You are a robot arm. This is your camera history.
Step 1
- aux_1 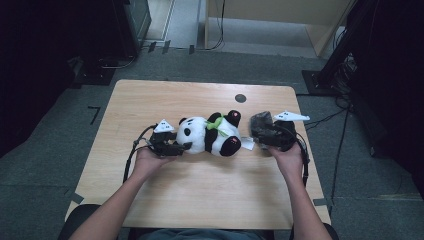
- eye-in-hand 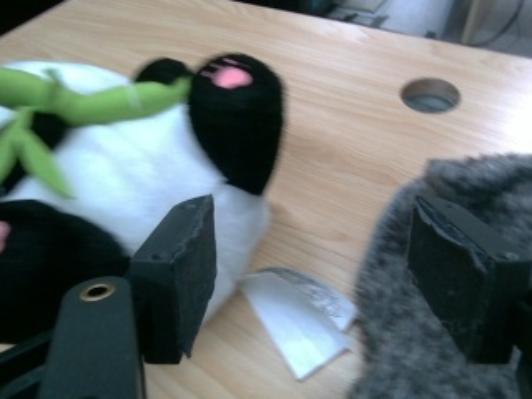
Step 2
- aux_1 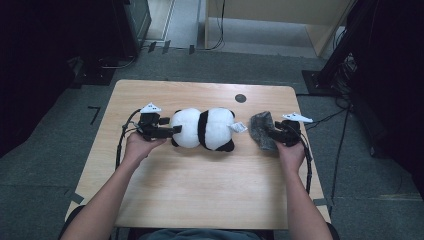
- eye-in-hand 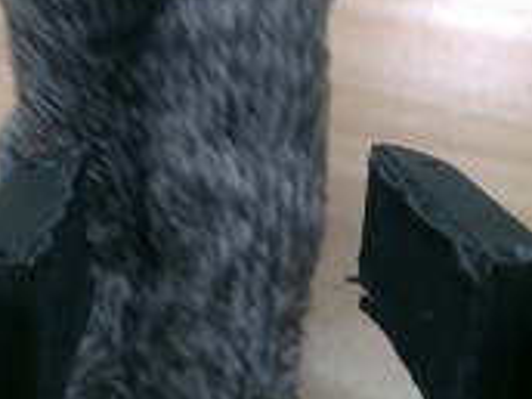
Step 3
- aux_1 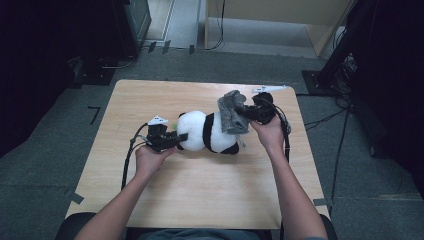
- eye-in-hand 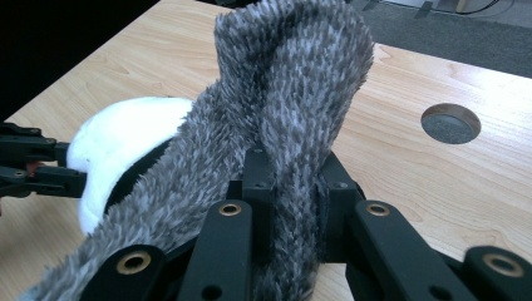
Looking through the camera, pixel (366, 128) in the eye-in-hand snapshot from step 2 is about nineteen centimetres away.
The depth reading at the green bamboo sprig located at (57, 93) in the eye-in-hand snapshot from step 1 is seventeen centimetres.
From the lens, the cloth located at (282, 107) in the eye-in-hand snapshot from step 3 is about nine centimetres away.
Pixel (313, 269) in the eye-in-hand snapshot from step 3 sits eight centimetres from the camera.
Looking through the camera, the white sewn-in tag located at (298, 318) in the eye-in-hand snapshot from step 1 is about twenty-one centimetres away.
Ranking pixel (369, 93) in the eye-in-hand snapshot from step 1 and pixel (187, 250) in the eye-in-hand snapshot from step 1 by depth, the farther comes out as pixel (369, 93) in the eye-in-hand snapshot from step 1.
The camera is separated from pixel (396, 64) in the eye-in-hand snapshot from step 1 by thirty-four centimetres.
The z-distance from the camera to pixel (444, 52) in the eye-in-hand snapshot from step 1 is thirty-four centimetres.
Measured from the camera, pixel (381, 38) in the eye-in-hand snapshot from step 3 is one hundred twenty-seven centimetres away.
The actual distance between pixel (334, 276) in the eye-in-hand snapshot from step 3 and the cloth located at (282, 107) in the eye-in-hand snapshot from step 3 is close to seventeen centimetres.
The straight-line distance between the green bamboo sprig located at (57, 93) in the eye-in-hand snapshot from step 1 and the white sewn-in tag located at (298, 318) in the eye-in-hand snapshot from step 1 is seventeen centimetres.
